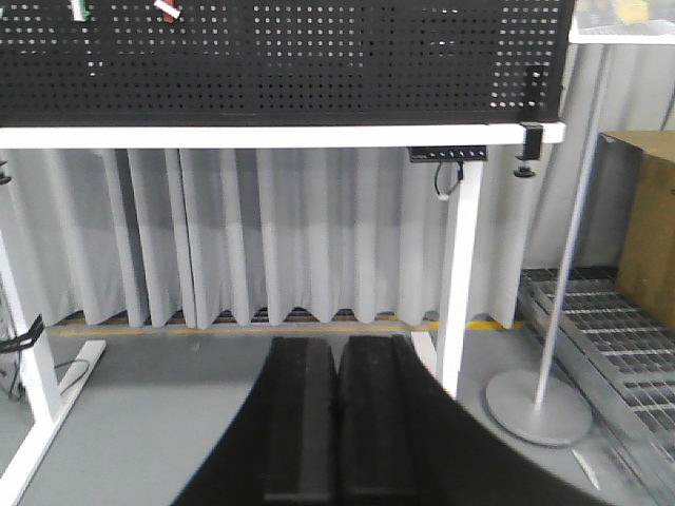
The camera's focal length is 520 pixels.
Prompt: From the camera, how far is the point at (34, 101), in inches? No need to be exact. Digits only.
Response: 32

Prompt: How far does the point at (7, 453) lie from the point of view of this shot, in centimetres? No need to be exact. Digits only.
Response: 130

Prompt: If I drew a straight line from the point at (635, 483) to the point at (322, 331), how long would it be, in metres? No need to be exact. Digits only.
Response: 0.95

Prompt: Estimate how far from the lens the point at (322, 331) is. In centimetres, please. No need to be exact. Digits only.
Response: 176

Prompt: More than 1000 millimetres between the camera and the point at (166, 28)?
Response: Nope.

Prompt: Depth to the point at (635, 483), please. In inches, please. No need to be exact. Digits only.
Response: 49

